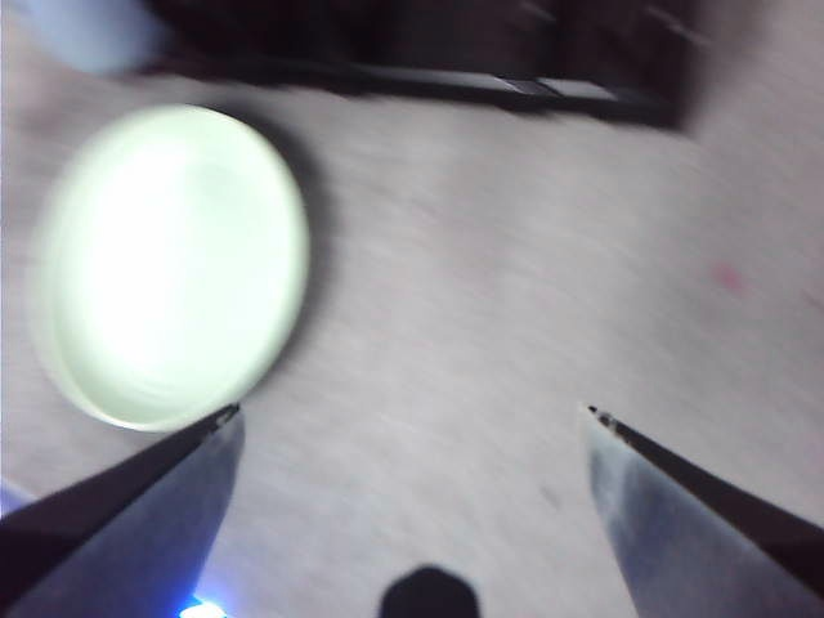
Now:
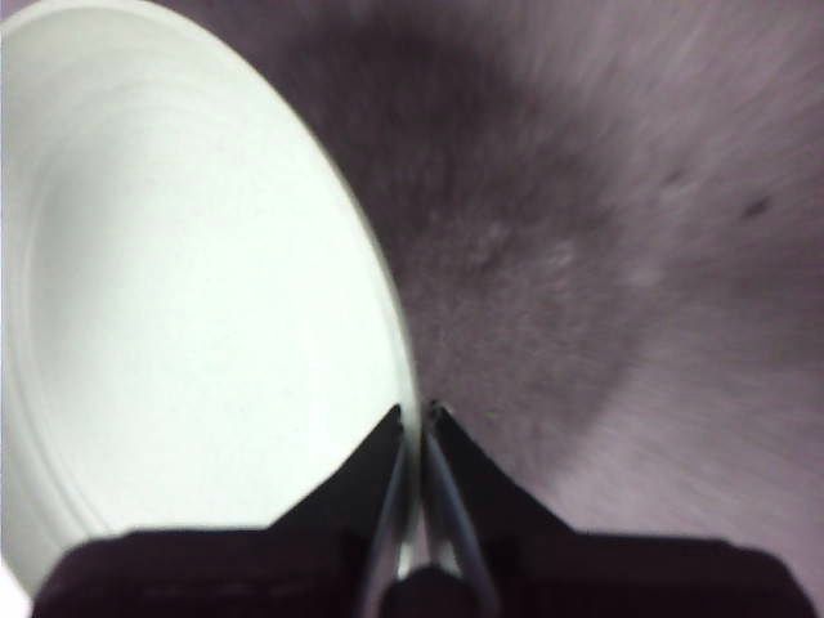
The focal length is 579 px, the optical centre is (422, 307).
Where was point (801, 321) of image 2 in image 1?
[454, 254]
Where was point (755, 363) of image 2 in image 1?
[437, 280]
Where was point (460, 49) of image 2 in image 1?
[287, 149]
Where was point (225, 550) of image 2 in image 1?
on the gripper
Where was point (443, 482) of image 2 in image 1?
on the gripper
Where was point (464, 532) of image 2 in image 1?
on the gripper
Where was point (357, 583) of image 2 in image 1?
on the gripper
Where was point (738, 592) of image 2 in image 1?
on the gripper
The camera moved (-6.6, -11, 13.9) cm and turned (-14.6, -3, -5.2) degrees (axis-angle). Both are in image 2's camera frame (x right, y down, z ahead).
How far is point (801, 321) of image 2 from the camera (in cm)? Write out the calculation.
Same point in image 1: (454, 254)
Lens distortion: small
With the camera's turn undone = (454, 254) rotated by (14.6, 3, 5.2) degrees = (499, 103)
Parallax in x = 499 - 801 = -302 px
Pixels from centre = 499 - 422 = 77 px
Depth = (focal length * move right - pixels from centre * move ahead) / parallax = (579 * (-6.6) - 77 * 13.9) / (-302) = (-3821.4 - 1070.3) / (-302) = -4891.7 / (-302) = 16.2 cm
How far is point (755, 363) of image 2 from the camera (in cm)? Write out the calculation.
Same point in image 1: (437, 280)
Lens distortion: small
With the camera's turn undone = (437, 280) rotated by (14.6, 3, 5.2) degrees = (478, 130)
Parallax in x = 478 - 755 = -277 px
Pixels from centre = 478 - 422 = 56 px
Depth = (focal length * move right - pixels from centre * move ahead) / parallax = (579 * (-6.6) - 56 * 13.9) / (-277) = (-3821.4 - 778.4) / (-277) = -4599.8 / (-277) = 16.6 cm
